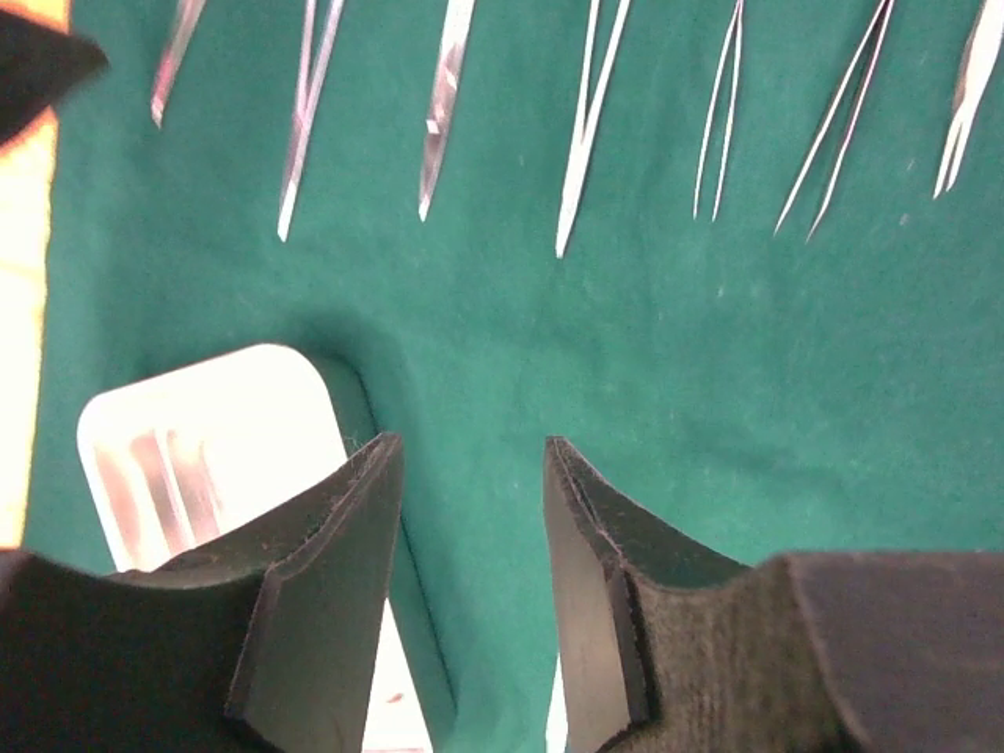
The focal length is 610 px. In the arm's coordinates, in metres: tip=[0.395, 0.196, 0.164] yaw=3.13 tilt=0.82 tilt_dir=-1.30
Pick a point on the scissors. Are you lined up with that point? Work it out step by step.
Scissors: at (981, 50)
Going straight down, the gripper lands at: (572, 387)
Error right in the image ≈ 0.151 m
Error up in the image ≈ 0.130 m
Image right, in the arm's axes = (cos(yaw), sin(yaw)) = (cos(3.13), sin(3.13)) = (-1.000, 0.012)
Image up, in the arm's axes = (-sin(yaw), cos(yaw)) = (-0.012, -1.000)
Move = error right × image right + error up × image up = 0.151 × (-1.000, 0.012) + 0.130 × (-0.012, -1.000) = (-0.153, -0.128) m
Goal = tip + move = (0.395, 0.196) + (-0.153, -0.128) = (0.242, 0.068) m
Length of the move = √((-0.153)² + (-0.128)²) = 0.199 m
Lined up (within 0.02 m)? 0.199 ≥ 0.02, so no
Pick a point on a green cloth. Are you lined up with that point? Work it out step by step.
Green cloth: at (786, 392)
Going straight down, the gripper lands at: (572, 387)
Error right in the image ≈ 0.092 m
Error up in the image ≈ 0.000 m
Image right, in the arm's axes = (cos(yaw), sin(yaw)) = (cos(3.13), sin(3.13)) = (-1.000, 0.012)
Image up, in the arm's axes = (-sin(yaw), cos(yaw)) = (-0.012, -1.000)
Move = error right × image right + error up × image up = 0.092 × (-1.000, 0.012) + 0.000 × (-0.012, -1.000) = (-0.092, 0.001) m
Goal = tip + move = (0.395, 0.196) + (-0.092, 0.001) = (0.303, 0.197) m
Length of the move = √((-0.092)² + 0.001²) = 0.092 m
Lined up (within 0.02 m)? 0.092 ≥ 0.02, so no
